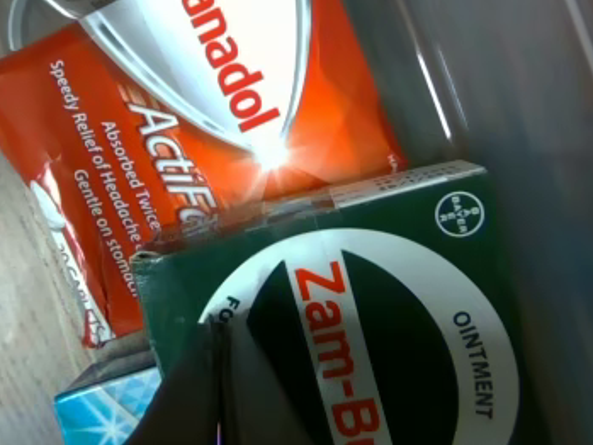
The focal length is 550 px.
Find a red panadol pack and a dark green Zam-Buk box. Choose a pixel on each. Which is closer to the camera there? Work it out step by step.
Red panadol pack: pixel (184, 109), depth ≈ 11.2 cm
Dark green Zam-Buk box: pixel (357, 270), depth ≈ 8.7 cm
Comparison: 8.7 < 11.2
Closer: dark green Zam-Buk box
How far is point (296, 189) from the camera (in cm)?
10.8
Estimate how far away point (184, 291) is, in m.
0.09
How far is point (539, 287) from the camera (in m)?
0.14
